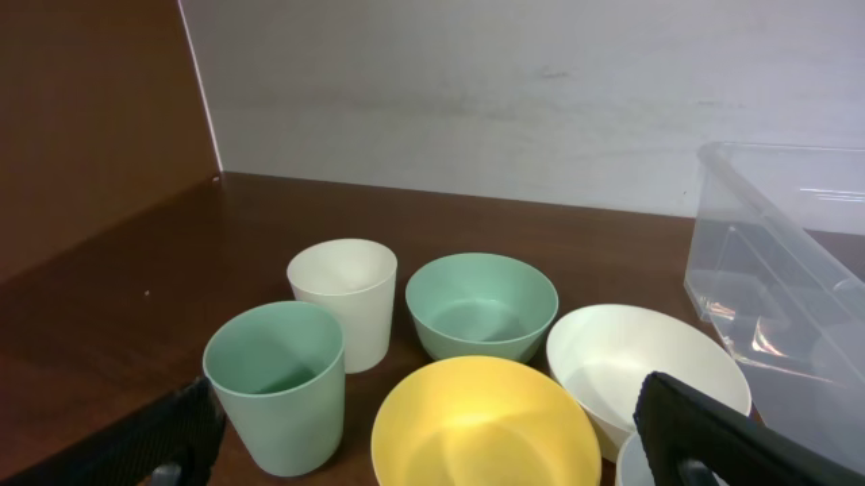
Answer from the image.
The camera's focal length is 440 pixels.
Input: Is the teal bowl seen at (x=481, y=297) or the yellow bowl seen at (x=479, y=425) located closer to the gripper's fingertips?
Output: The yellow bowl.
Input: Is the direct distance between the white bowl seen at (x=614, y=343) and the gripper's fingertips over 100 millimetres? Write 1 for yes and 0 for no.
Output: 1
